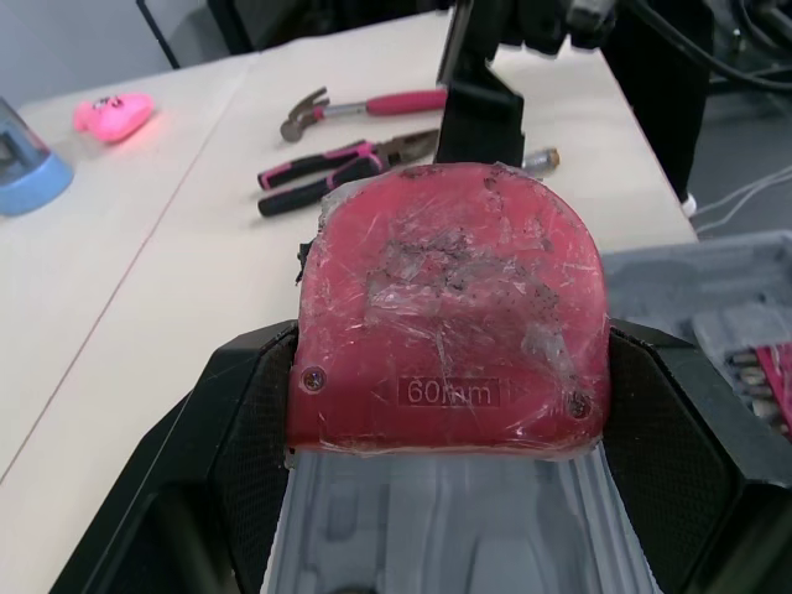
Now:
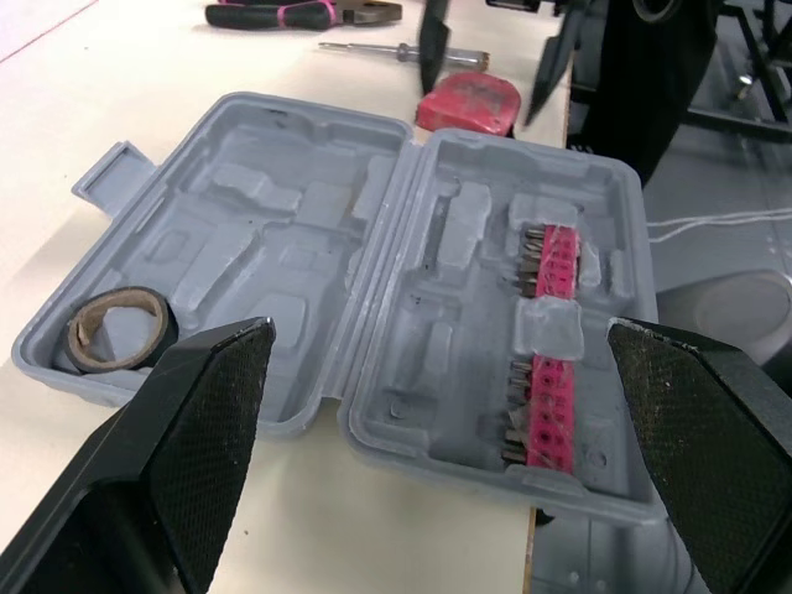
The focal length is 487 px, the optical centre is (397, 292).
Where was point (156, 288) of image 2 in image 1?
[357, 579]
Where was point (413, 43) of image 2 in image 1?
hidden
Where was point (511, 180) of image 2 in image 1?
[665, 292]
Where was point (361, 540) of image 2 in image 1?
out of view
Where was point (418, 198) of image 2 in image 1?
hidden
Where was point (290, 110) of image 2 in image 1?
hidden
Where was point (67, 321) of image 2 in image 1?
out of view
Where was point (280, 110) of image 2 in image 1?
hidden
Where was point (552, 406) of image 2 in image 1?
out of view
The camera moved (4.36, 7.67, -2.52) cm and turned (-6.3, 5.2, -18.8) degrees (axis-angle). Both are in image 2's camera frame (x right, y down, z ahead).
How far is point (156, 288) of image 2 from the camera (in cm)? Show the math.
Match in image 1: (357, 579)
Lens distortion: small
Corrected for the turn = (357, 579) rotated by (6.3, -5.2, 18.8) degrees = (237, 483)
Disparity in y = 483 - 288 = 195 px
Pixels from centre = 483 - 292 = 191 px
Depth = (focal length * move down - pixels from centre * move ahead) / disparity = (487 * 7.67 - 191 * (-2.52)) / 195 = (3735.29 - (-481.32)) / 195 = 4216.61 / 195 = 21.6 cm
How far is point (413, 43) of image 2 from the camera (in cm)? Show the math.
Match in image 1: hidden, so can't triangulate
Estimated depth ~ 38.9 cm
